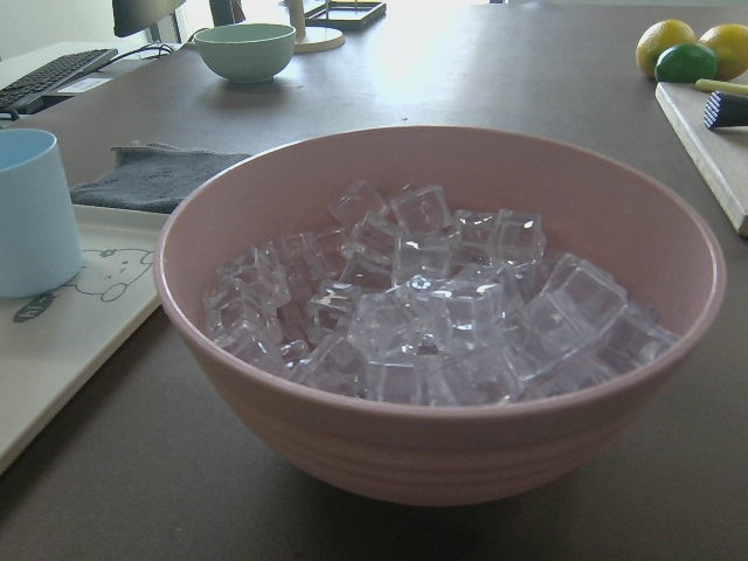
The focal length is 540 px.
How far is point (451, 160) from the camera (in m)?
0.285
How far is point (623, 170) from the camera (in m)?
0.238
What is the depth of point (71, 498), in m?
0.222
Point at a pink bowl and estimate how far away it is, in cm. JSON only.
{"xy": [411, 455], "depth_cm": 13.8}
